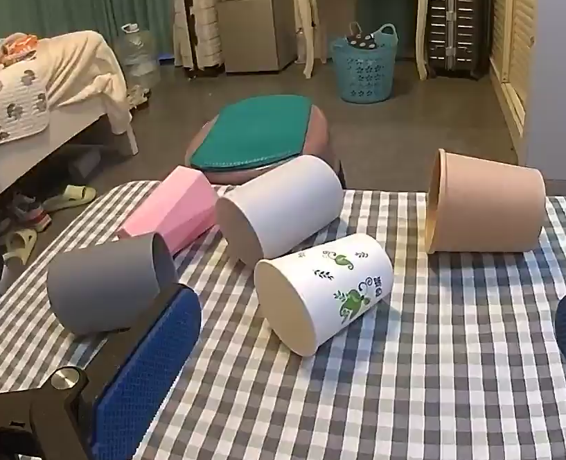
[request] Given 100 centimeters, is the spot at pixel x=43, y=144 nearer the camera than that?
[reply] No
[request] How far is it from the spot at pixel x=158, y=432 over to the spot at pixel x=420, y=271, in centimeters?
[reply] They're about 23.8 centimeters apart.
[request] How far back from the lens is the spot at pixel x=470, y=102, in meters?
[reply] It's about 1.895 meters away.
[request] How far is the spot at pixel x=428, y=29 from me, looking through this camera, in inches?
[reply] About 82.8 inches from the camera.
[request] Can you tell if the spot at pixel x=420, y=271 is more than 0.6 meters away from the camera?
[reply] No
